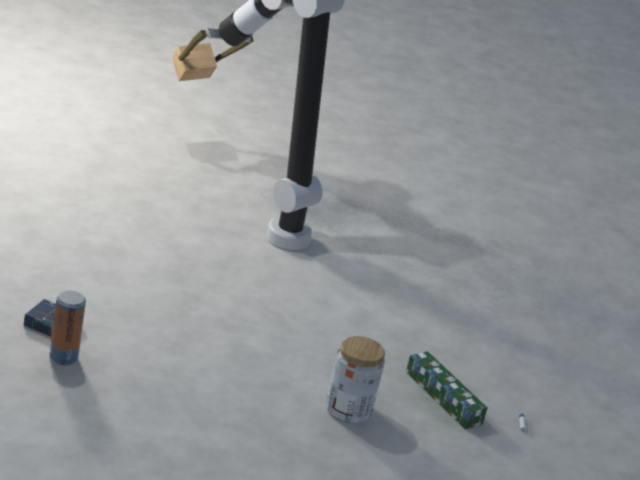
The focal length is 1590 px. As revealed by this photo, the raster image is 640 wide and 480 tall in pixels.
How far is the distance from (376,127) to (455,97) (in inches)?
13.92

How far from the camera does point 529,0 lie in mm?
5052

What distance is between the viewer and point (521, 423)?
9.828 ft

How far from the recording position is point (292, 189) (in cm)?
333.8

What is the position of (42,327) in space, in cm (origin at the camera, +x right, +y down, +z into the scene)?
(-51.9, 16.4, 296.5)

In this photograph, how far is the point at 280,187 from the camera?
3365 millimetres

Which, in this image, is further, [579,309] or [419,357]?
[579,309]

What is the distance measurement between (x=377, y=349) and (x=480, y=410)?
240 millimetres

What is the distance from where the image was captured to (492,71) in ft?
14.718

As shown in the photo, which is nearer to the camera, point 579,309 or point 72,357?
point 72,357

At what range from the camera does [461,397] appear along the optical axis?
9.760 ft

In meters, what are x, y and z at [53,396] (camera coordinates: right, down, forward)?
(-0.473, 0.277, 2.812)

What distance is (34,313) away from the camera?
9.767 ft

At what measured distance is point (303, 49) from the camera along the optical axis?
10.614 ft

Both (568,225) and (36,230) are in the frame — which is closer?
(36,230)

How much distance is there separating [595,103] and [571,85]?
113 millimetres

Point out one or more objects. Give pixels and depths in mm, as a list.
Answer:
- can (67, 327): 2852 mm
- jar (355, 379): 2856 mm

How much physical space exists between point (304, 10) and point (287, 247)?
1.718 feet
